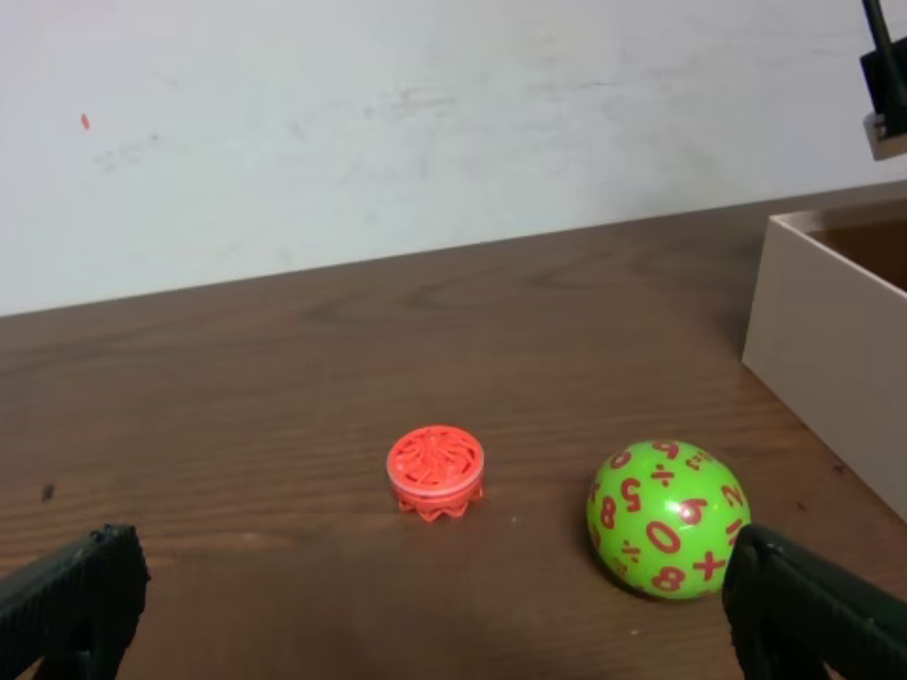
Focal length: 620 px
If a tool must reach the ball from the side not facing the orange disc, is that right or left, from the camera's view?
right
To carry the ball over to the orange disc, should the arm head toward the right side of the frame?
no
